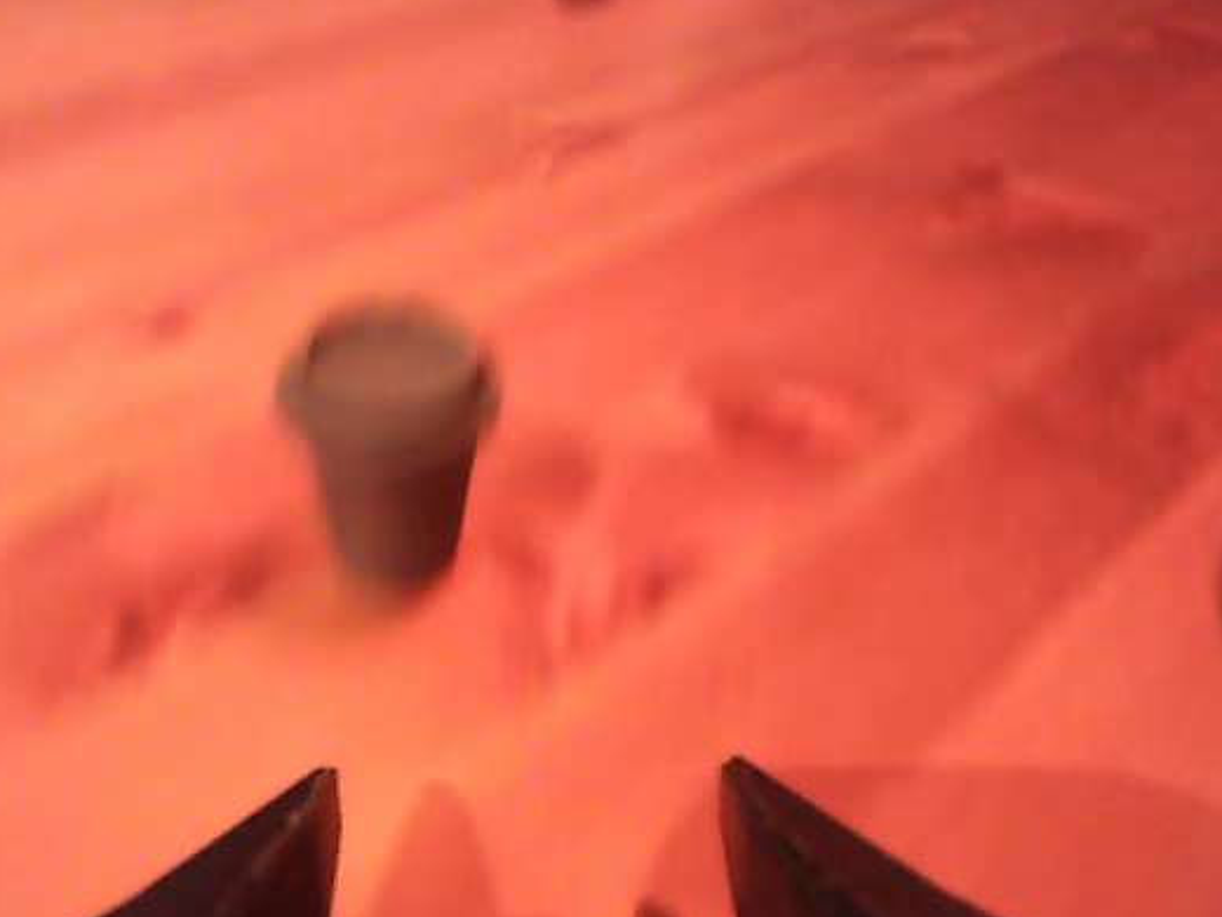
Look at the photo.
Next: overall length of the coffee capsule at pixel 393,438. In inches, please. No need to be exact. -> 2
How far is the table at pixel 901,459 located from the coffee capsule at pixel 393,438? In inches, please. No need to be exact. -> 4
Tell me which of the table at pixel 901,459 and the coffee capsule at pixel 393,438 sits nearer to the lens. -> coffee capsule
